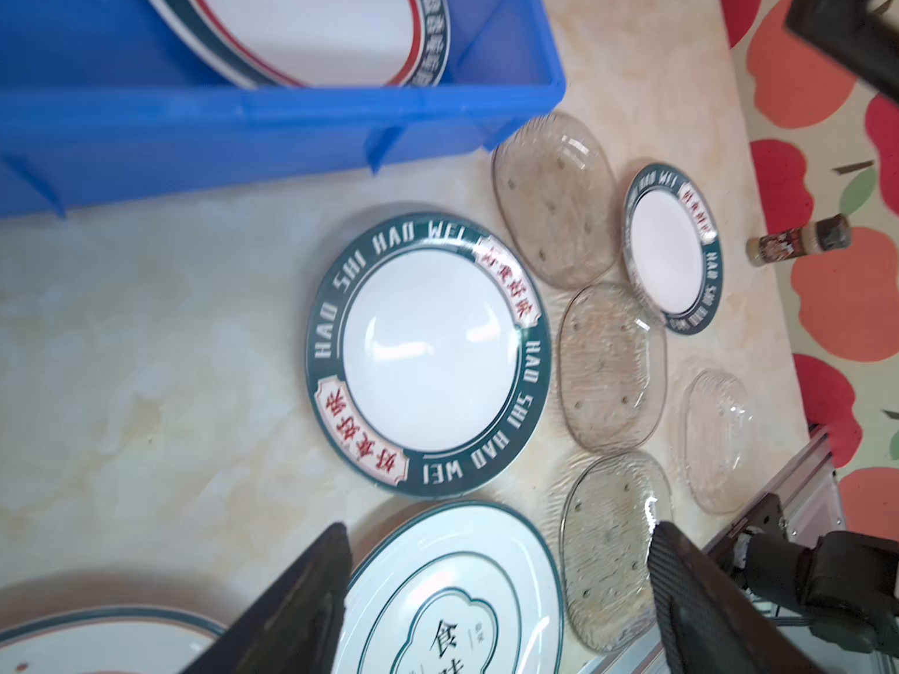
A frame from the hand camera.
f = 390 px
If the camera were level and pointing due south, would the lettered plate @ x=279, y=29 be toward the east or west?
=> East
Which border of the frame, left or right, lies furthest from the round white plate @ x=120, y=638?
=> Right
